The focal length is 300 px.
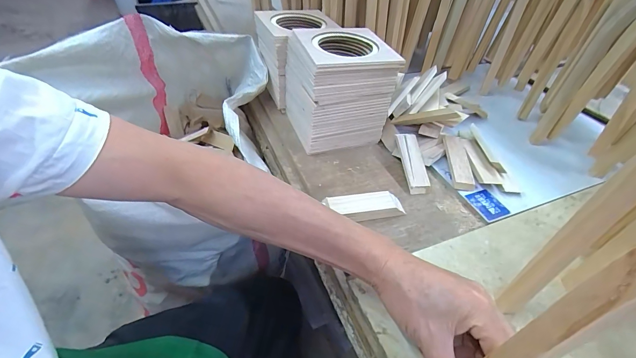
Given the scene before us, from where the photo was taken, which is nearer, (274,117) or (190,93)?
(274,117)

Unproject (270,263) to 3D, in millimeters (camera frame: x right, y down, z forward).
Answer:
(-99, 178, 635)

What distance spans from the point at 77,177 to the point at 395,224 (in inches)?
12.62

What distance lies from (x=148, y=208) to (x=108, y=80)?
0.285 m

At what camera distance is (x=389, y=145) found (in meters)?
0.491

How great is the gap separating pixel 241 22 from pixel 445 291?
93.2cm

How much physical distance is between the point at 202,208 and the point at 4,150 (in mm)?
138

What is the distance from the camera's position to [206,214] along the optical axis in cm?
28.6

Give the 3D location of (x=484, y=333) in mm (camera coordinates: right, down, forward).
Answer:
(117, 109, 213)

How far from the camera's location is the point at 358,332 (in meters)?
0.304

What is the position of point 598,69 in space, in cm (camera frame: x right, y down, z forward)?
(38.1, -14.9, 41.0)

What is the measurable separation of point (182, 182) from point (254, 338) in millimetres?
259

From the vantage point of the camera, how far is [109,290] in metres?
1.014

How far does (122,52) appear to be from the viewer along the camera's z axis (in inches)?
19.73

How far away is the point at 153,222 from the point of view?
0.391m

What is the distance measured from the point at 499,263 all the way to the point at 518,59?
44.9 cm

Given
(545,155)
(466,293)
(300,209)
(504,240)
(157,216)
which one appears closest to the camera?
(466,293)

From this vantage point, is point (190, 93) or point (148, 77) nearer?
point (148, 77)

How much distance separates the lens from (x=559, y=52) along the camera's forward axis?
0.495m

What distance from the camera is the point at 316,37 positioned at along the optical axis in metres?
0.429

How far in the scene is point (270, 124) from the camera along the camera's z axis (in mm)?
534

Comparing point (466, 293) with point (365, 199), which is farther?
point (365, 199)

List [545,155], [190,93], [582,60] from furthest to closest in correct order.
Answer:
[190,93]
[545,155]
[582,60]
